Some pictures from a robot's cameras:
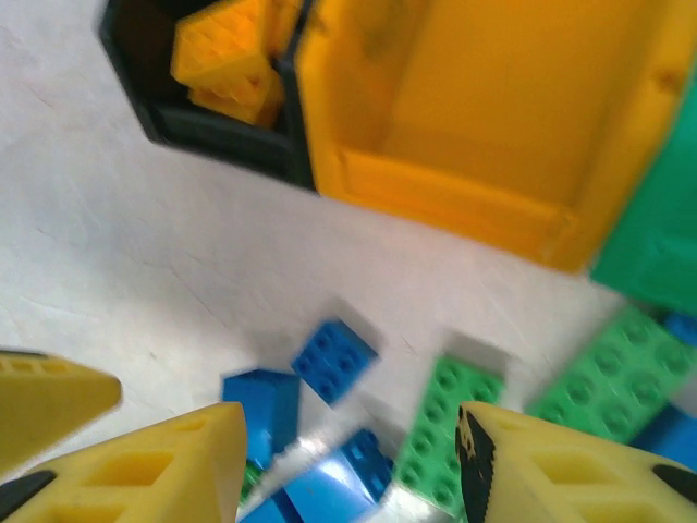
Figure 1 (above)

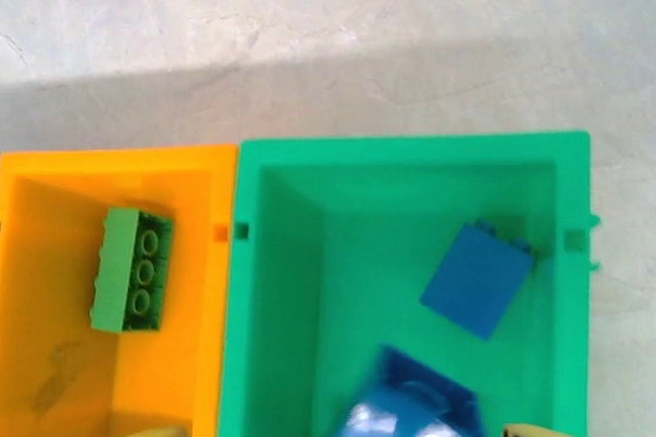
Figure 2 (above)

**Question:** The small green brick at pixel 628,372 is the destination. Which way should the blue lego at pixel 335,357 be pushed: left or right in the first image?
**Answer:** right

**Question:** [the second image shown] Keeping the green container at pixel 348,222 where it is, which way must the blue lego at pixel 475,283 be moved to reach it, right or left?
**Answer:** left

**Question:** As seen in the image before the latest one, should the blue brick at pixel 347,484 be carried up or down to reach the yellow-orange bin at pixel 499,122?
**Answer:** up

